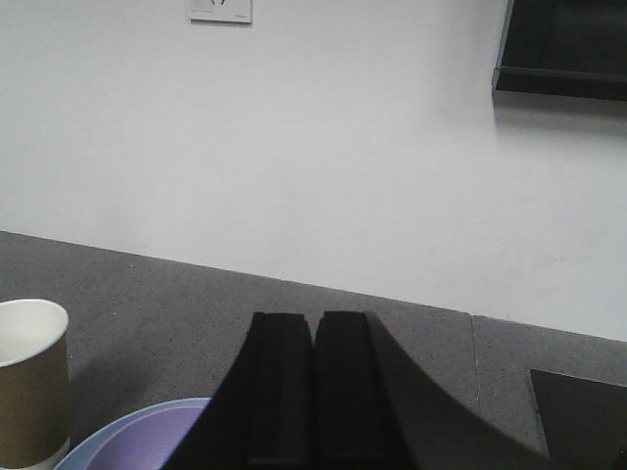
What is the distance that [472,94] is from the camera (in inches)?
22.65

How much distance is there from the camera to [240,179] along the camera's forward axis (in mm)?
693

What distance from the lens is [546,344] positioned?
622mm

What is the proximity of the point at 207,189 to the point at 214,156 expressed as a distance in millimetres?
53

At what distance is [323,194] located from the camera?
0.669 metres

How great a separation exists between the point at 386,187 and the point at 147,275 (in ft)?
1.228

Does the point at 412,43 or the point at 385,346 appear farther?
the point at 412,43

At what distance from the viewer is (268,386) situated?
0.087 meters

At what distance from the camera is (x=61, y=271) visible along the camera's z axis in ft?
2.365

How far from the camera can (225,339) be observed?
59.4 cm

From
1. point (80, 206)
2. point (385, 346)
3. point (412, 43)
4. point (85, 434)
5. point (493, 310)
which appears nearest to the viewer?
point (385, 346)

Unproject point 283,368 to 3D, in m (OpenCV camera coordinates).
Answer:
(-0.006, 0.028, 0.092)

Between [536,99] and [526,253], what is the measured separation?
7.64 inches

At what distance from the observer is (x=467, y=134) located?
59.3 centimetres

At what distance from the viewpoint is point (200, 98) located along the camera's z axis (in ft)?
2.175

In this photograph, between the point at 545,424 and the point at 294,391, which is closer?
the point at 294,391

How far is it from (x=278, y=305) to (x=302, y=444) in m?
0.605

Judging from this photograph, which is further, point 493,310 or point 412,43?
point 493,310

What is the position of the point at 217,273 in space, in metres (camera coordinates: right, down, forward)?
(-0.147, 0.082, 0.741)

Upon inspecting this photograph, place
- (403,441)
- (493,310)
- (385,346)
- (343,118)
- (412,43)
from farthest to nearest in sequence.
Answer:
(493,310) → (343,118) → (412,43) → (385,346) → (403,441)

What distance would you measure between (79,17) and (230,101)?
237mm

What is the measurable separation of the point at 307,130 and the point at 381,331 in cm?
55.5

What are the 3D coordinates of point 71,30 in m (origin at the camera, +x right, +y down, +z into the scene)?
(-0.335, -0.261, 0.674)
